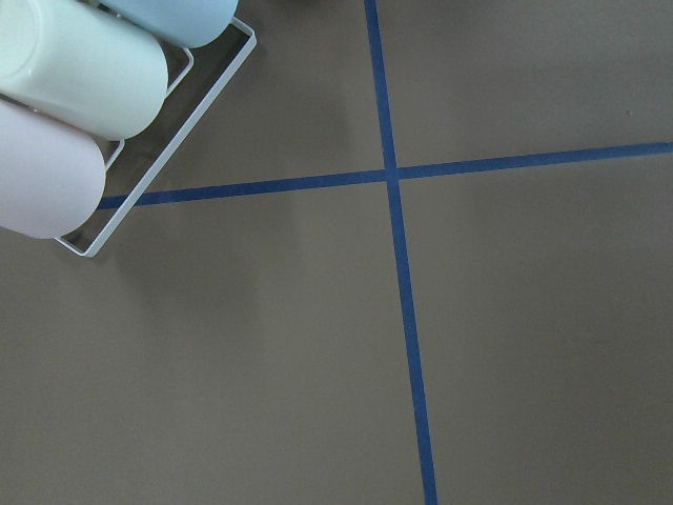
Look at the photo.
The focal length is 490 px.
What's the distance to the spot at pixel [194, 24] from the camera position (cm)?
31 cm.
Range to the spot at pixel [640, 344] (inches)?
15 in.
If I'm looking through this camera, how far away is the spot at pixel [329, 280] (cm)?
39 cm.
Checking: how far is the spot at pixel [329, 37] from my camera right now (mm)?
414 mm.
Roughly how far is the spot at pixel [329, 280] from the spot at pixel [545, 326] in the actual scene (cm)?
18 cm.
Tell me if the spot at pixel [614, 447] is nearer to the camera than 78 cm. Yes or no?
Yes.
